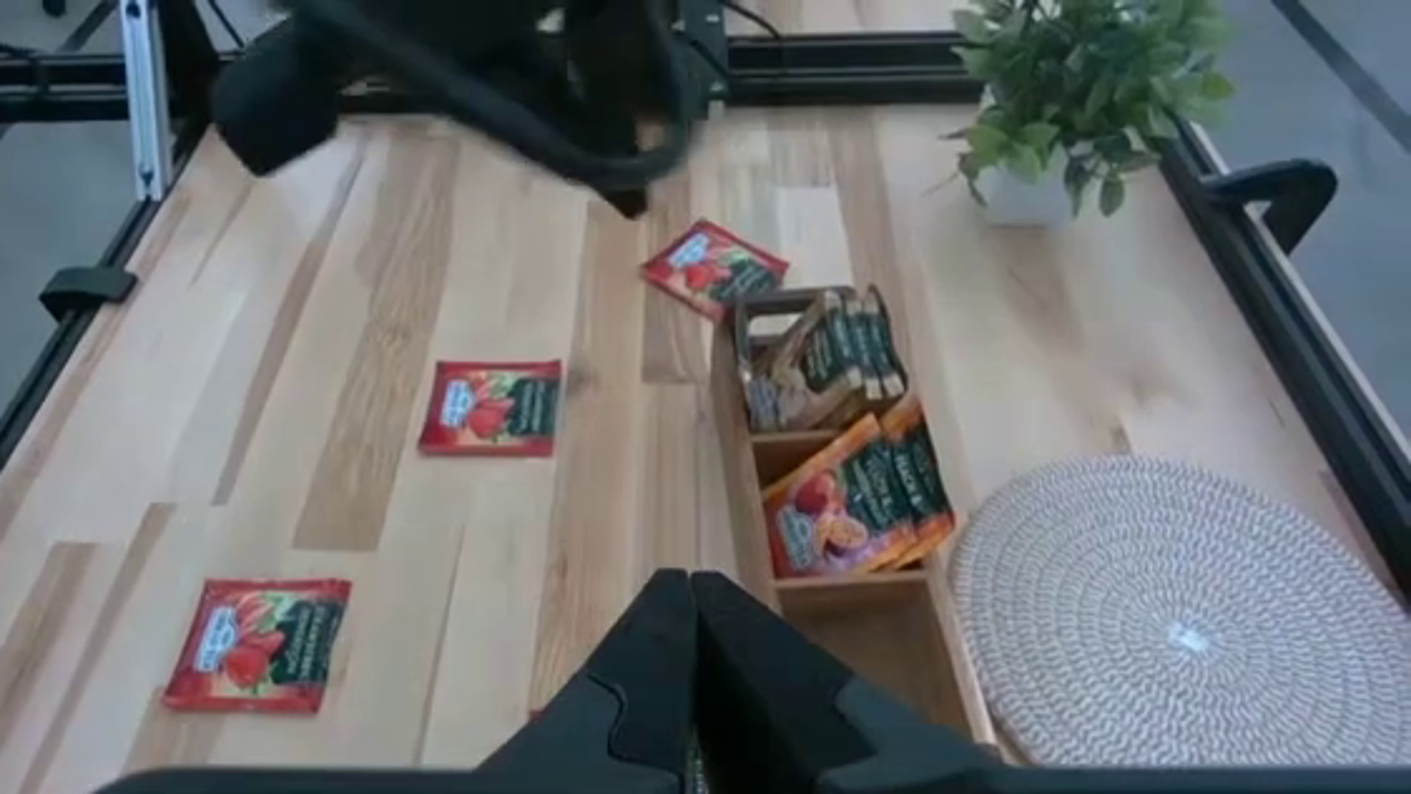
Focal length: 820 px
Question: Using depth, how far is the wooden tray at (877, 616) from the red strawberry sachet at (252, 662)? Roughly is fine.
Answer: Around 29 centimetres.

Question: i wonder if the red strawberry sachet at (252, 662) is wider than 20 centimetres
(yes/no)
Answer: no

